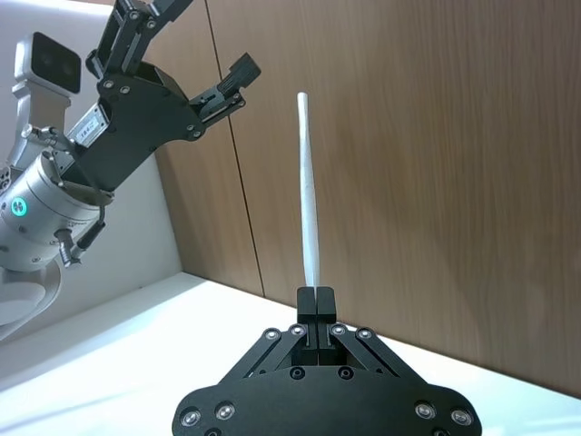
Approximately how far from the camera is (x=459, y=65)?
0.367 meters

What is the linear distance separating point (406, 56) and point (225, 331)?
0.522 metres

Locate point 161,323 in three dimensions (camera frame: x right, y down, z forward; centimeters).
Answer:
(-26.5, 21.4, 71.7)

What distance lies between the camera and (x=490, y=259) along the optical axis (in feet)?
1.319

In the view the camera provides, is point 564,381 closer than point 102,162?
No

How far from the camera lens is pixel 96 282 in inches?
33.75

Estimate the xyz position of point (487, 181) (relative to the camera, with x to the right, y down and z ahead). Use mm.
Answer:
(209, -39, 380)

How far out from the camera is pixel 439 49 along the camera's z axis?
0.376 m

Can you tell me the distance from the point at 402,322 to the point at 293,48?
43.0 centimetres

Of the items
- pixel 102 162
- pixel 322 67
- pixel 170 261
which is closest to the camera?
pixel 102 162

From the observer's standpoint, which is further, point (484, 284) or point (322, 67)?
point (322, 67)

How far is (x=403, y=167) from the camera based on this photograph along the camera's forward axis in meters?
0.447

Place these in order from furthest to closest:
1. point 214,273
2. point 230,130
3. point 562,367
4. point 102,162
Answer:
point 214,273 > point 230,130 > point 562,367 > point 102,162

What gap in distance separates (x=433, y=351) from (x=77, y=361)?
23.67 inches

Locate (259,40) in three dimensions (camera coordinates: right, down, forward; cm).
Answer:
(-5.2, -28.0, 56.0)

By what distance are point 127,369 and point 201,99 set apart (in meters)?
0.504

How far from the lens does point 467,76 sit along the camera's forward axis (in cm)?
36.4

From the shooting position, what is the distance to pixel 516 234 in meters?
0.375

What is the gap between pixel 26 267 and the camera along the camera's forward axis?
270 millimetres

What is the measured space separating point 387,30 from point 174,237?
780mm

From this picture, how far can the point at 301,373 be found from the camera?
0.116m

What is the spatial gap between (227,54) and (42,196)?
1.554ft

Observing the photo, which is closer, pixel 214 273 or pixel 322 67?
pixel 322 67
